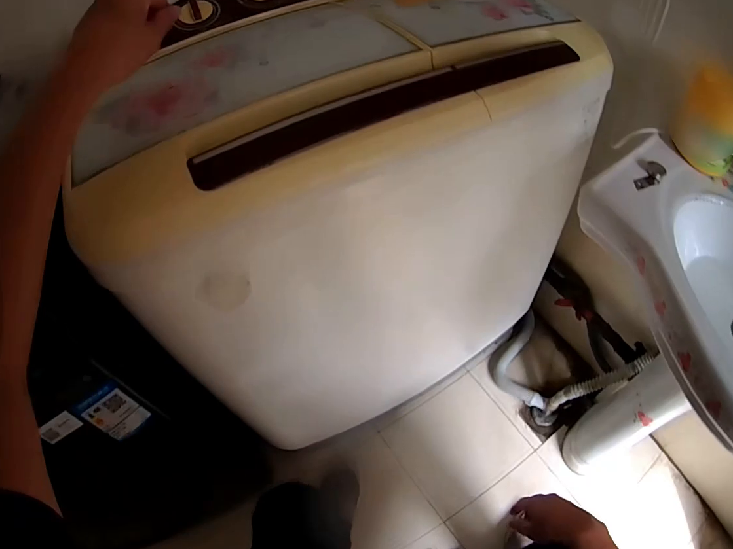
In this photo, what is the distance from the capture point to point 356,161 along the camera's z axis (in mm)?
364

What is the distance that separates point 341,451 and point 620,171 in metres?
0.908

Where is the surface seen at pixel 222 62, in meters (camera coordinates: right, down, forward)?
(-0.169, -0.253, 0.408)

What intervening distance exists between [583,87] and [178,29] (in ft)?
1.971

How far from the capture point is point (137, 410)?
42.5 centimetres

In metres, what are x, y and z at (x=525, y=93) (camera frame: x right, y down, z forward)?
(0.187, -0.204, 0.404)

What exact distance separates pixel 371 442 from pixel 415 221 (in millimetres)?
752

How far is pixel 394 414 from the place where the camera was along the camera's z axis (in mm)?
1029

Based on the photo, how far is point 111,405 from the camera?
15.20 inches

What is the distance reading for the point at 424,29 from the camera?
441mm

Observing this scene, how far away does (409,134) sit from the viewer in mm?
370

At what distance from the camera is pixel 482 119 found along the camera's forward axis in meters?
0.391

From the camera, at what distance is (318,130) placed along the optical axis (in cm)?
35.1

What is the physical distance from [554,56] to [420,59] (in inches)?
7.91

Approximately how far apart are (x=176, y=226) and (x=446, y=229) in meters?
0.309

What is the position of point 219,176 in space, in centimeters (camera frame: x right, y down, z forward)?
(-12.6, -8.4, 32.3)

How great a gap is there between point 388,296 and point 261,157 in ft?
0.860

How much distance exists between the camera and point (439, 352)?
0.770m
